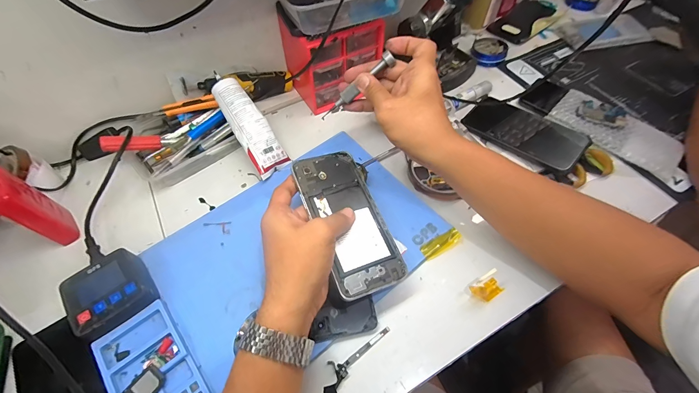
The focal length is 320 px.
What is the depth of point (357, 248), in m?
0.340
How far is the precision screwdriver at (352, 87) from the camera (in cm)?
37.2
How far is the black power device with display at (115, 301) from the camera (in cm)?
33.1
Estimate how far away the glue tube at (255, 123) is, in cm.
43.4
